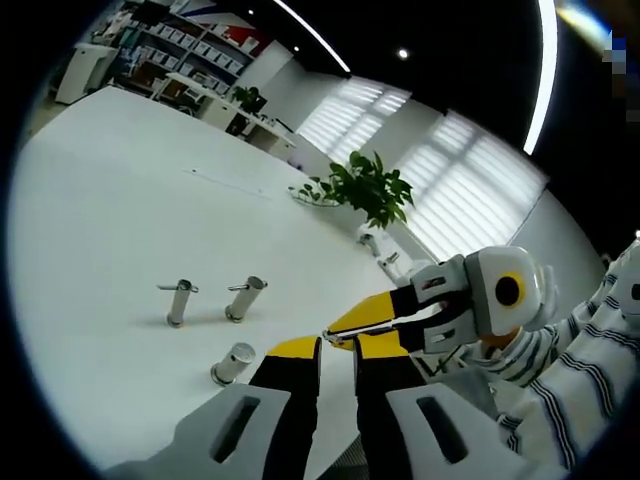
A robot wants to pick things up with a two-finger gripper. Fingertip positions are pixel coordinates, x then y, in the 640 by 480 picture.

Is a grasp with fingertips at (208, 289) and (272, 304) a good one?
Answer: Yes

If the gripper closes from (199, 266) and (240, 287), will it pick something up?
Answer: No

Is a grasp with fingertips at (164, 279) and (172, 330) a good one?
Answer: Yes

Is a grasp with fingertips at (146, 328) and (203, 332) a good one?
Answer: No

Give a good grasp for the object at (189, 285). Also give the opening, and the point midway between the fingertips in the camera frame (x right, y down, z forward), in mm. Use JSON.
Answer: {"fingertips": [[135, 299], [210, 306]], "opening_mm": 80, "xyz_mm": [-146, 54, 147]}

